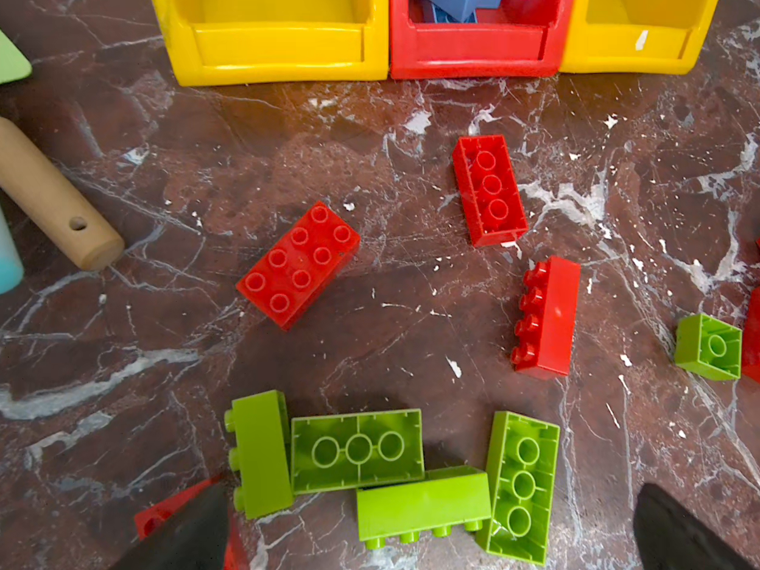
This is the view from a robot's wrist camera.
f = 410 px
The sideways correction needed to align the end effector with the red bin near (515, 41) is 6.0 centimetres right.
With respect to the fingers, the long red lego near (292, 274) is located on the left.
In this image, the small green brick near (706, 338) sits on the gripper's right.
For the fingertips to be even with the small green brick near (706, 338), the arm must advance 16.0 centimetres.
